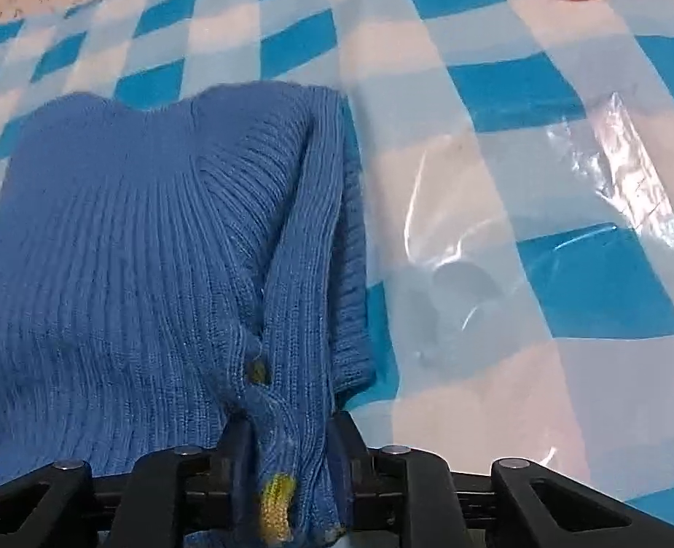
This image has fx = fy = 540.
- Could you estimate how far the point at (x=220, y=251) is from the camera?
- Estimated at 17.6 centimetres.
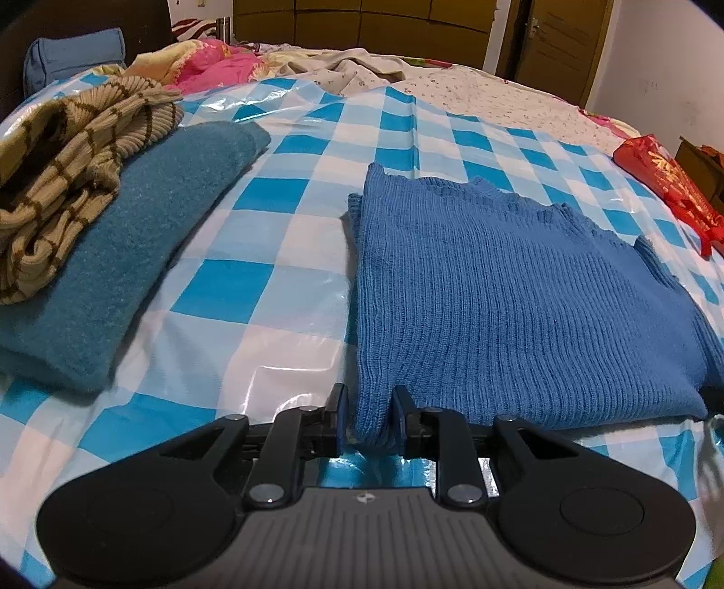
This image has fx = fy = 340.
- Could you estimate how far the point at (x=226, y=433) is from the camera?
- Estimated at 8.2 centimetres.
